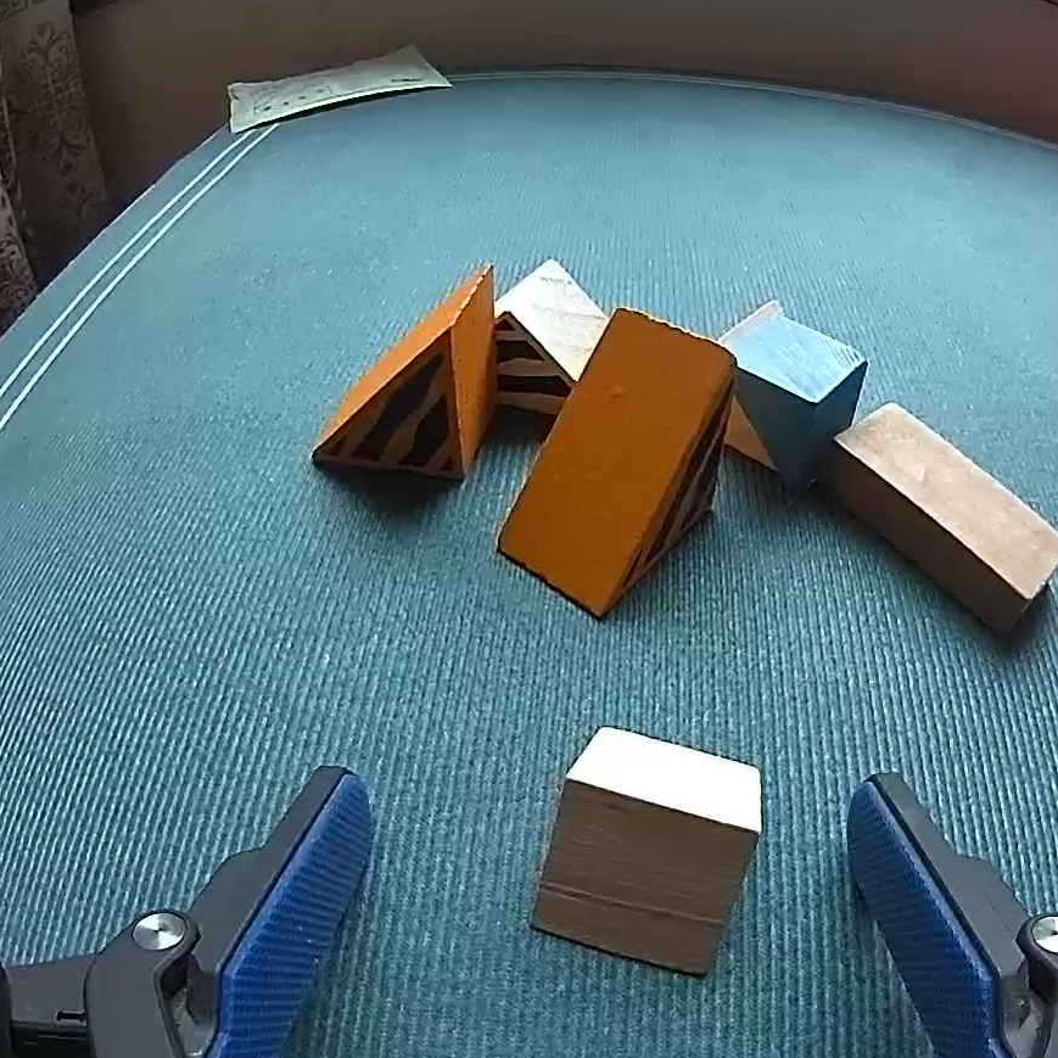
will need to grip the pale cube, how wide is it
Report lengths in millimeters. 30 mm.
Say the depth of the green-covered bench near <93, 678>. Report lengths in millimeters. 135 mm.
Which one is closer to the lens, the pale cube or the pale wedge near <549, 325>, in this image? The pale cube.
